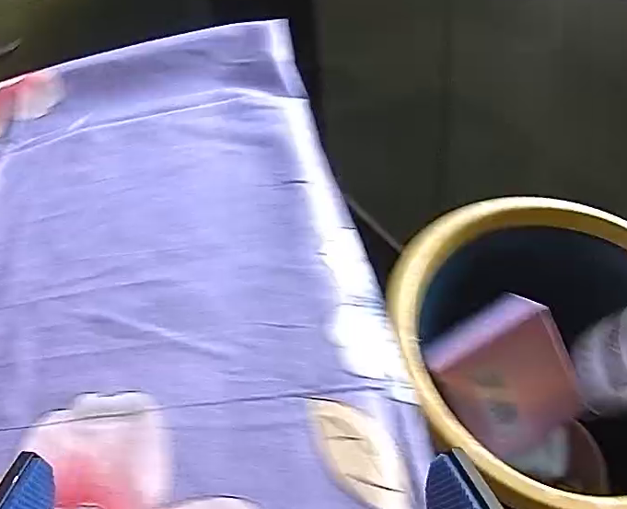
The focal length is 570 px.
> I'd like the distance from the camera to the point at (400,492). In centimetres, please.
It's roughly 18.7 centimetres from the lens.
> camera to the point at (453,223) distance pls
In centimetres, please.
Roughly 36.4 centimetres from the viewpoint.
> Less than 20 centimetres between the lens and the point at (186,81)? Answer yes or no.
No
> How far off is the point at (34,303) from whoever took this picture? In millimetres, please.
Roughly 269 millimetres from the viewpoint.
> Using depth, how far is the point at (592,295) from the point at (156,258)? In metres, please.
I'd say 0.301 metres.
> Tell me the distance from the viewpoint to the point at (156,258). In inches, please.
It's about 11.3 inches away.
